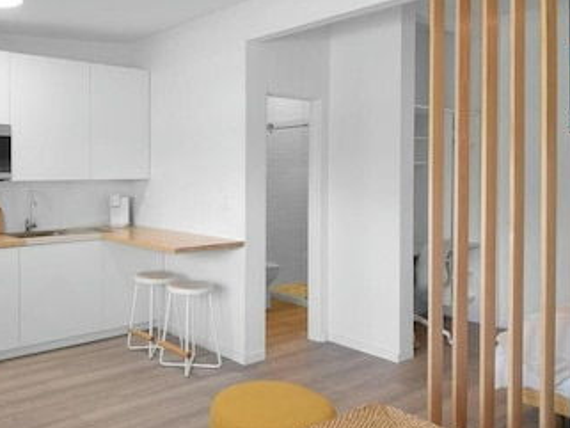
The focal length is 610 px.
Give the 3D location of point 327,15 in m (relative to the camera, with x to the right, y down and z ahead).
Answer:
(0.24, -1.17, 3.66)

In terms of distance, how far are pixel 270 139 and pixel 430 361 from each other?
14.0ft

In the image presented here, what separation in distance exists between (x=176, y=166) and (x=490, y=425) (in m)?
3.14

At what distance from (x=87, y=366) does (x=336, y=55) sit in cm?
311

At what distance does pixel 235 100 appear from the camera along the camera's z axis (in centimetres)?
444

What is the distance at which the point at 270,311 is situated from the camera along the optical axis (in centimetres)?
627

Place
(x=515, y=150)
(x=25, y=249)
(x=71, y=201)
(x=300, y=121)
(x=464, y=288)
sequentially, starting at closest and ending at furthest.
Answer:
(x=515, y=150), (x=464, y=288), (x=25, y=249), (x=71, y=201), (x=300, y=121)

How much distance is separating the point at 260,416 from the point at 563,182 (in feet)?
12.1

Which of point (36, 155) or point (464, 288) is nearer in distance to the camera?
point (464, 288)

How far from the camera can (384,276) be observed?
469cm

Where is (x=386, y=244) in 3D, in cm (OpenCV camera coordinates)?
(76, 23, 468)

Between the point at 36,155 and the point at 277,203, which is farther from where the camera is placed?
the point at 277,203

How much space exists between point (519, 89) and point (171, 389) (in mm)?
2692

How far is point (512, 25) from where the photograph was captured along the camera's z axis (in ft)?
9.37

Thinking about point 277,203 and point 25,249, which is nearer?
point 25,249

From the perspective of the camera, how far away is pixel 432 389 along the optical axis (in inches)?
125

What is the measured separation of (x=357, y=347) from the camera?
489cm

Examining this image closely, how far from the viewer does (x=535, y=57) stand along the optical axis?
5.30m

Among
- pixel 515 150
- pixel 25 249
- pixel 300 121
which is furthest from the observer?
pixel 300 121

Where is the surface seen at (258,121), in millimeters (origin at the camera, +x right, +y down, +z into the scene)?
(-203, -667, 4430)

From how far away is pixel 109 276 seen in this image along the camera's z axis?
4915 mm

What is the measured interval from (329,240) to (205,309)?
1173mm

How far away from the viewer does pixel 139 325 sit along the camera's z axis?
17.0 feet
